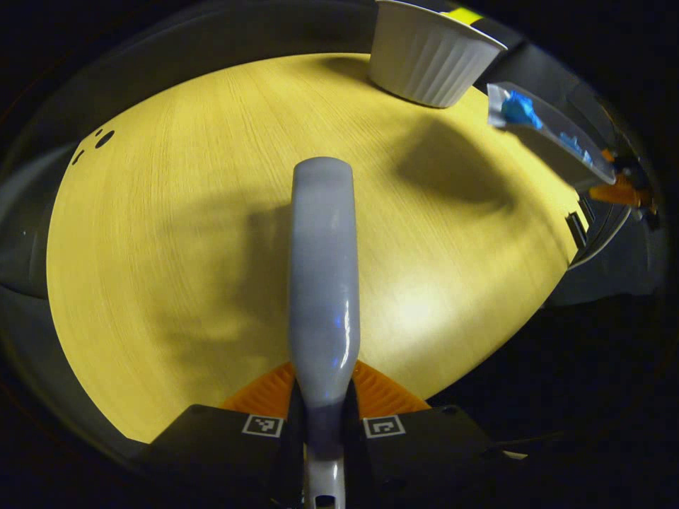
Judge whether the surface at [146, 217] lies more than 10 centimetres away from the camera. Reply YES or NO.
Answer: YES.
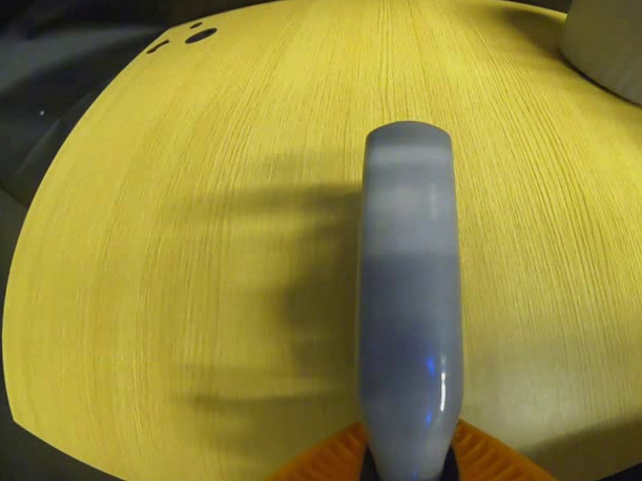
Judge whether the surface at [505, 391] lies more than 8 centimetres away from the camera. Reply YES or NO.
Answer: YES.
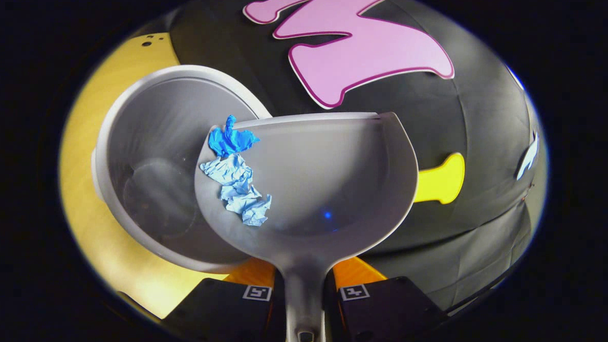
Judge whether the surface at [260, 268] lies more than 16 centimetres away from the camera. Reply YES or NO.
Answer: NO.
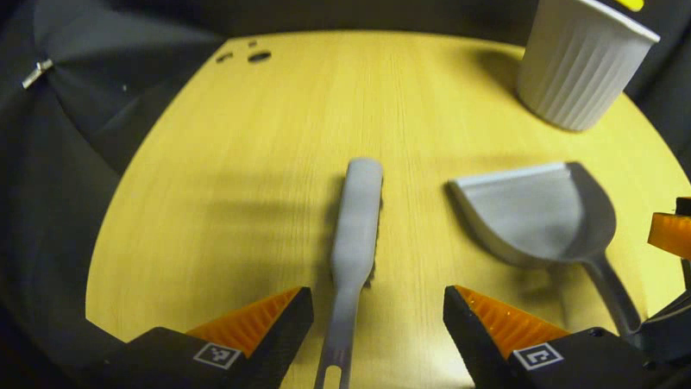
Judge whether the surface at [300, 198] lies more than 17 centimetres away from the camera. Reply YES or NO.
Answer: YES.
